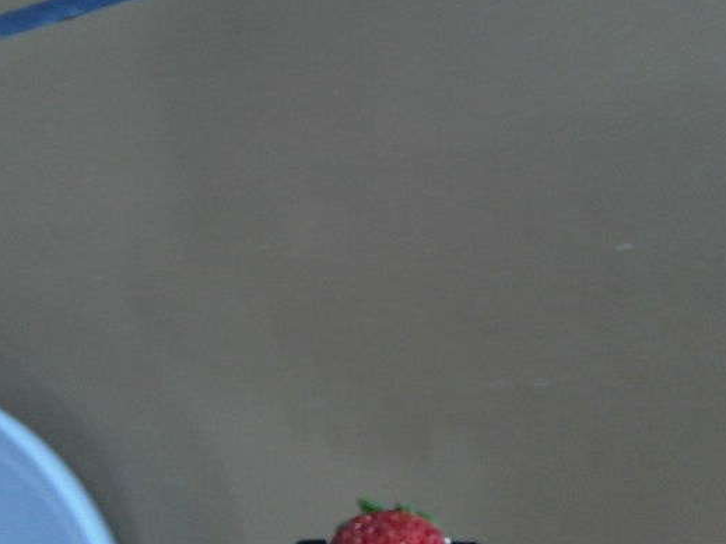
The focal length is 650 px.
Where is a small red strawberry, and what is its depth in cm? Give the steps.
Pixel: (383, 539)
Opposite edges: (336, 533), (441, 533)
Size in pixels = 441 − 336 = 105 px
Real size ≈ 2.3 cm
Distance = focal length × real size ÷ size in pixels = 650 × 2.3 ÷ 105 = 14.2 cm
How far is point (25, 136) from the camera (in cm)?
27.3
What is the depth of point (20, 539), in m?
0.268
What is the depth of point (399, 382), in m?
0.225
